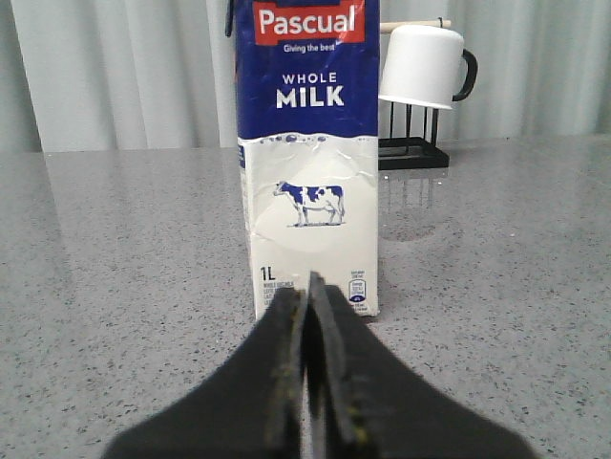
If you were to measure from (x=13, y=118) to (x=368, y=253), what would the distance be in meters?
0.71

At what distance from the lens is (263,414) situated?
5.9 cm

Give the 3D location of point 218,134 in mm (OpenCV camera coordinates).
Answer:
(-146, -126, 779)

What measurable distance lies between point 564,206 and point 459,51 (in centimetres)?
21.1

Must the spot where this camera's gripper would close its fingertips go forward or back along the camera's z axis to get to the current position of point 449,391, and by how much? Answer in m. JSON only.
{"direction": "forward", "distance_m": 0.116}

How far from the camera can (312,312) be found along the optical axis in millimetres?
99

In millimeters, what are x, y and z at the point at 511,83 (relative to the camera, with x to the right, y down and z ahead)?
(312, -193, 723)

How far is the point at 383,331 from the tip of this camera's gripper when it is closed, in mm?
175

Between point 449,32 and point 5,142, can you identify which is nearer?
point 449,32

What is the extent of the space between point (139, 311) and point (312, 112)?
0.17m

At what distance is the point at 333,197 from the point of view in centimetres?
26.0

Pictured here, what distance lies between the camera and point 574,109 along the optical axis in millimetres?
750

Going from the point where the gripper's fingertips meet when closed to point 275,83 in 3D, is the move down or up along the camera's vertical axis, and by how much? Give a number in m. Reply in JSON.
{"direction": "up", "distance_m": 0.098}

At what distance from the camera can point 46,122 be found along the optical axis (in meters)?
0.74

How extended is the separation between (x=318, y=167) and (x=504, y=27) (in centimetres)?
58.1

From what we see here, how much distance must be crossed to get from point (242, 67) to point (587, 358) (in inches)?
9.34

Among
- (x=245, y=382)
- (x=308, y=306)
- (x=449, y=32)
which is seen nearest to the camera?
(x=245, y=382)

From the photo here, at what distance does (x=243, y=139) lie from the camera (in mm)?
249

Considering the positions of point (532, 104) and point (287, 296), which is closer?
point (287, 296)

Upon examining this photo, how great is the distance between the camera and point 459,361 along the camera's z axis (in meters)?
0.25

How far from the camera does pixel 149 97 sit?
0.74 metres

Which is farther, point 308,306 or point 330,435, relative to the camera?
point 308,306

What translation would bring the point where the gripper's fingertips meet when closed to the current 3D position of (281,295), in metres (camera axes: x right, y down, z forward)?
(-0.005, -0.014, -0.012)

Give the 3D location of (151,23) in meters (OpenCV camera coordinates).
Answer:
(-0.228, -0.275, 0.699)

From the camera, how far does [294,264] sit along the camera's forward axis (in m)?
0.27

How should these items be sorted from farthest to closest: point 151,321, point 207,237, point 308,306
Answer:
point 207,237, point 151,321, point 308,306

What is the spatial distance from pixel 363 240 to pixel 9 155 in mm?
709
